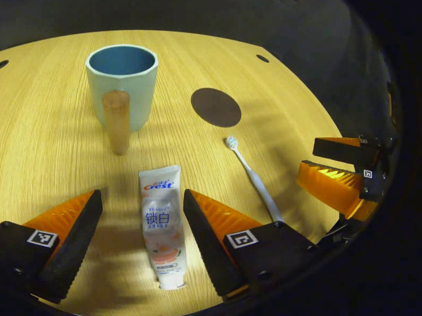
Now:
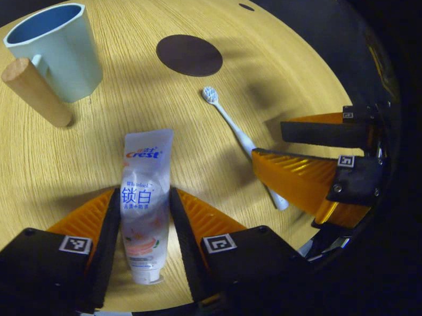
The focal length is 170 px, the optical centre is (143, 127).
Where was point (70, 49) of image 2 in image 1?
[143, 90]
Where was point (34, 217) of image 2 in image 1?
hidden
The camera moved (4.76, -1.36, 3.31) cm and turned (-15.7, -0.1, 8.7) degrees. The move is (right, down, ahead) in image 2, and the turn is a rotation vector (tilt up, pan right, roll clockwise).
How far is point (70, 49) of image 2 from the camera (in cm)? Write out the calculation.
In image 1: (143, 90)
Lens distortion: too large to triangulate
Estimated depth ≈ 11.7 cm
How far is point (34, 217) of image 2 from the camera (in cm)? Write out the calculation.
In image 1: hidden, so can't triangulate
Estimated depth ≈ 13.3 cm
